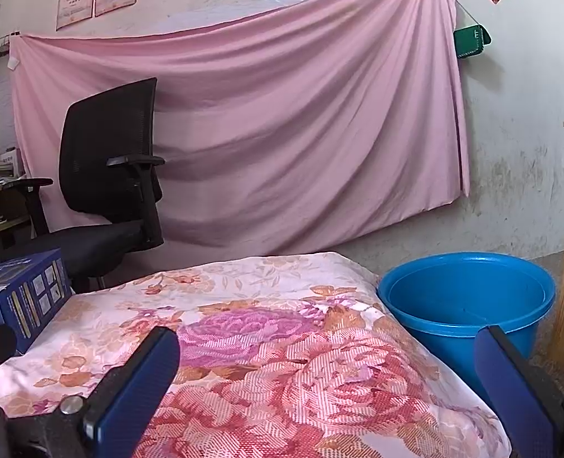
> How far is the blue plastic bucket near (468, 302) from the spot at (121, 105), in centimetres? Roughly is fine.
They're about 120 centimetres apart.
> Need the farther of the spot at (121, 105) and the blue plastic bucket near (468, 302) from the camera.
The spot at (121, 105) is the more distant one.
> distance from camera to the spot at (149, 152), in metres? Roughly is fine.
Roughly 1.02 metres from the viewpoint.
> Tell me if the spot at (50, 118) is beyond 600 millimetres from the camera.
yes
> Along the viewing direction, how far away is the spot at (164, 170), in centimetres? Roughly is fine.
Estimated at 121 centimetres.
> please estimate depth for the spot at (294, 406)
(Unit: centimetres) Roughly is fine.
Roughly 19 centimetres from the viewpoint.
